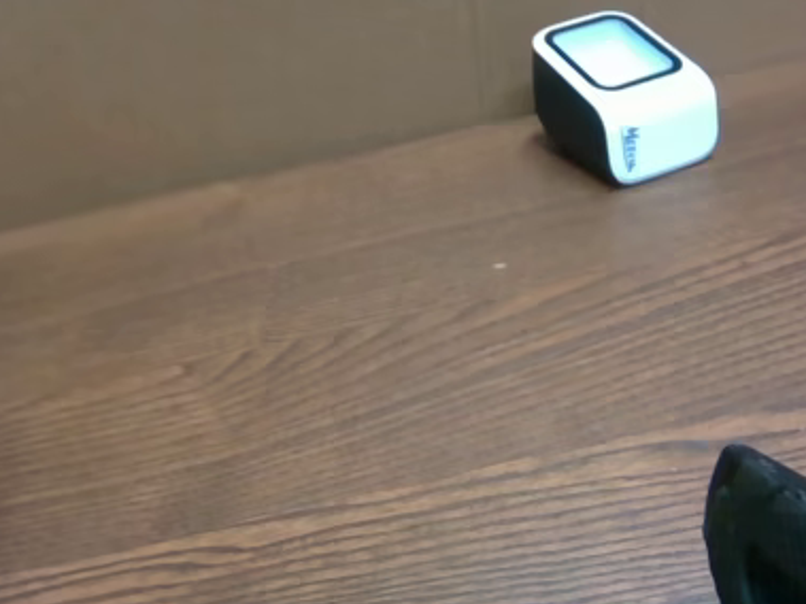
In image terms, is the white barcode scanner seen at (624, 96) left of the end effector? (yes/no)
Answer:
no
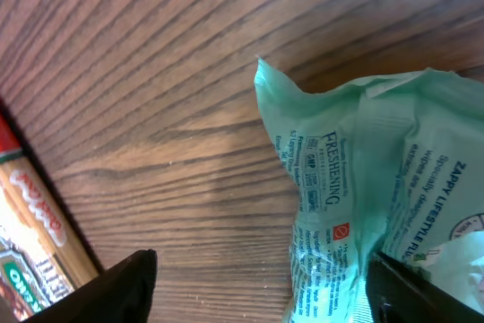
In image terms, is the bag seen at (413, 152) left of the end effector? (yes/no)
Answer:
no
